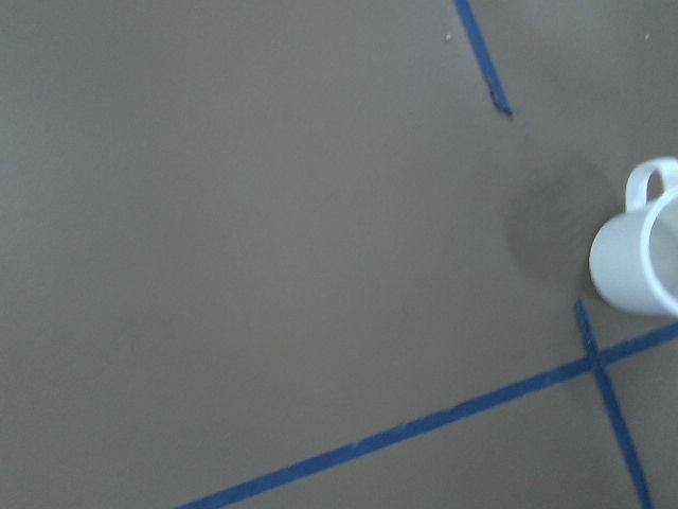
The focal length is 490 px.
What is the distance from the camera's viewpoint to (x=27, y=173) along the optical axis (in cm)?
33.7

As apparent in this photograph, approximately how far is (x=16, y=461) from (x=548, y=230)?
0.384 m

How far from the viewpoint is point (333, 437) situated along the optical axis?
0.321 m

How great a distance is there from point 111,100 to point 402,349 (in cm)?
26.4

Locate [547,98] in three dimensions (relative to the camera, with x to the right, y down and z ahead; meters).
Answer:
(0.146, -0.112, 0.347)

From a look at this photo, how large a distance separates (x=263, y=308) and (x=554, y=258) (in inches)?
7.86

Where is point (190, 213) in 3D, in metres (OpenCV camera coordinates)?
(-0.102, -0.030, 0.336)

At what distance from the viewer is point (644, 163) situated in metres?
0.340

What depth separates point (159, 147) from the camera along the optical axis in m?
0.340

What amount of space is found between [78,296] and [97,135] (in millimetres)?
111

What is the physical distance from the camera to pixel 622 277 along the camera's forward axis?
30.8 centimetres

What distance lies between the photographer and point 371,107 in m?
0.346

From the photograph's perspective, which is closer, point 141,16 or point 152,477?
point 152,477

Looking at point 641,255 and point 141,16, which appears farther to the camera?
point 141,16

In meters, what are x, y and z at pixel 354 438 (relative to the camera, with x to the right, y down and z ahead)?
(0.010, 0.118, 0.320)

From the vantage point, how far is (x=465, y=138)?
1.127 feet

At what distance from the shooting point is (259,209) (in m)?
0.336

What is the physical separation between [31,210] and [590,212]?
38.2 cm

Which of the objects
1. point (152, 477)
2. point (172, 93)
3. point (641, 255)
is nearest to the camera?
point (641, 255)

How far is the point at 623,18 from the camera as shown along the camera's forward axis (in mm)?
355

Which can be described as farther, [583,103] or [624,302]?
[583,103]

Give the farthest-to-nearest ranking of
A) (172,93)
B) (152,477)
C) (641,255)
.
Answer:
(172,93) > (152,477) > (641,255)

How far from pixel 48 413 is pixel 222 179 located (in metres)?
0.191
